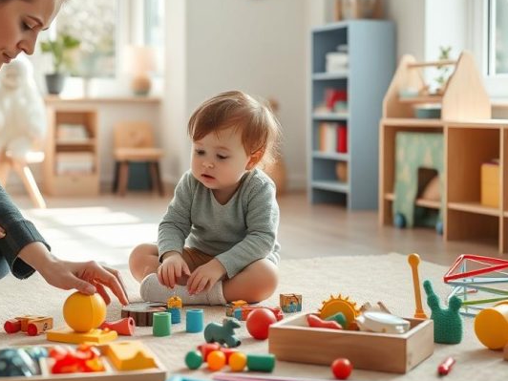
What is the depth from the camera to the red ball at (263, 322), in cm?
199.1
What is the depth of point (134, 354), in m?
1.64
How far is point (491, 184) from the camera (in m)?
3.95
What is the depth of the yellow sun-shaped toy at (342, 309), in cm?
197.3
